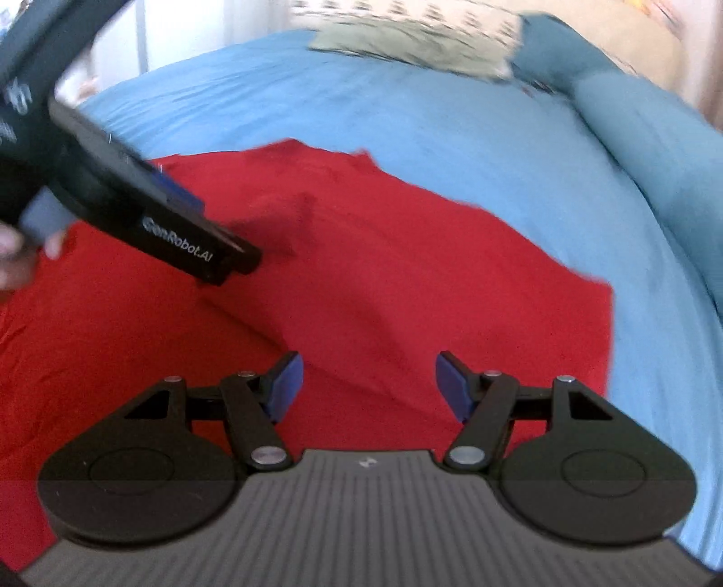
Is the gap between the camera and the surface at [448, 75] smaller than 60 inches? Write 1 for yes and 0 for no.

1

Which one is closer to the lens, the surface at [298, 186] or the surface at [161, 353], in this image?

the surface at [161, 353]

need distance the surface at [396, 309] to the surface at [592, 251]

Roughly 9.0 inches.

